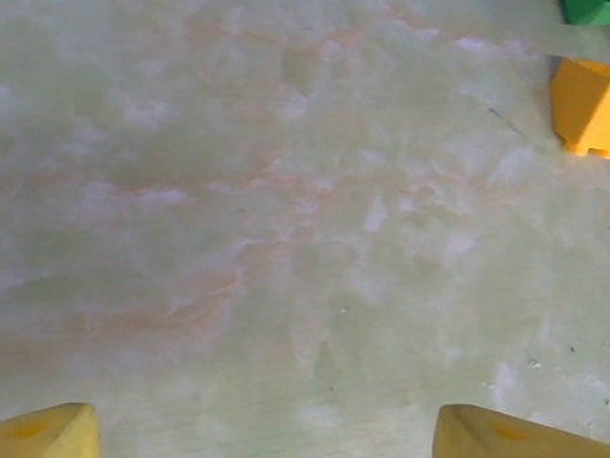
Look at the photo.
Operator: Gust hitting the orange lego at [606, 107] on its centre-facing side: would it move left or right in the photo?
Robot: right
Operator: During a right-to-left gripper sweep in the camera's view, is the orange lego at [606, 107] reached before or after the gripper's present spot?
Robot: before
